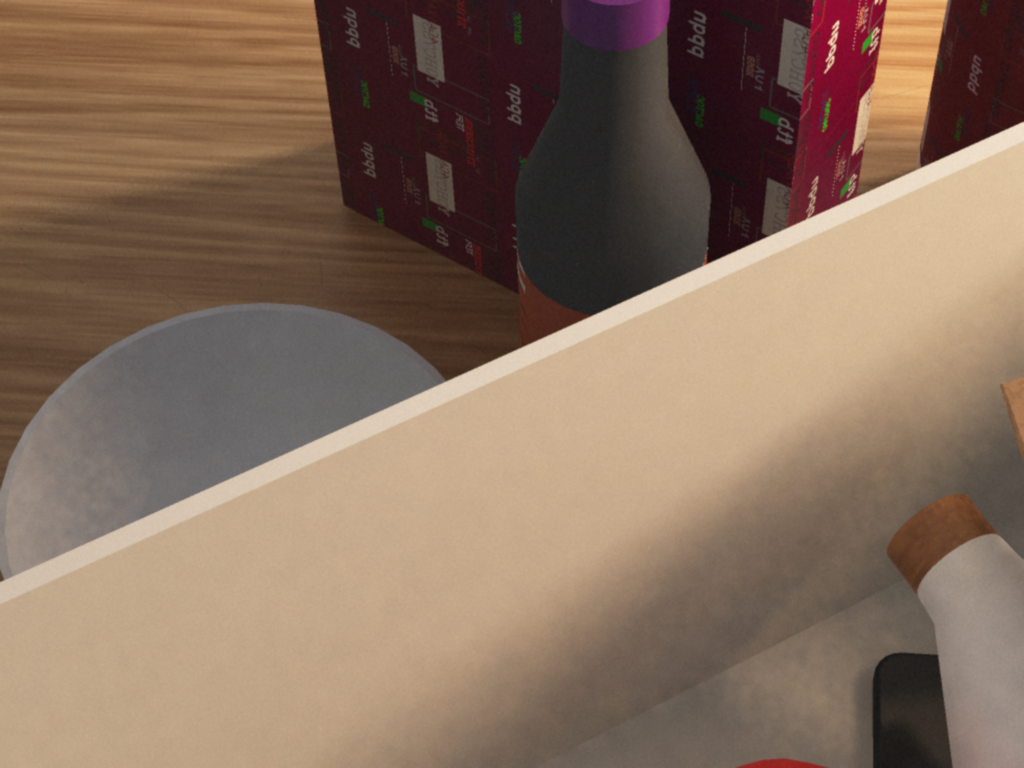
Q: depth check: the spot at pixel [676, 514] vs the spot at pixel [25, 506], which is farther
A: the spot at pixel [25, 506]
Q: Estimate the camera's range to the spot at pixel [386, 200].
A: 798mm
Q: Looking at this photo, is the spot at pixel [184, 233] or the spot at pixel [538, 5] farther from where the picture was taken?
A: the spot at pixel [184, 233]
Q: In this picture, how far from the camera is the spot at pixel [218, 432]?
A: 745mm
